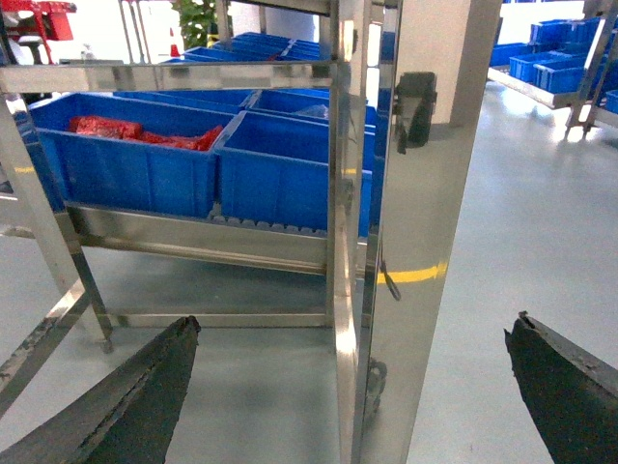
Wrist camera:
Find the distance between the point at <551, 333> and the camera.
(a) 6.3 inches
(b) 21.1 inches
(c) 3.4 inches
(d) 11.5 inches
Answer: c
Report the depth value at the point at <85, 225>.
(a) 35.1 inches
(b) 20.8 inches
Answer: a
I'd like the distance from the camera to the point at <338, 239>.
(a) 30.7 inches
(b) 63.7 inches
Answer: a
How far into the scene is the point at <138, 211>, counting from the camera?
(a) 34.4 inches
(b) 6.3 inches
(c) 11.1 inches
(d) 19.5 inches
Answer: a
distance camera the point at <147, 434>
(a) 0.7 inches
(b) 1.5 inches
(c) 6.7 inches
(d) 3.1 inches
Answer: d
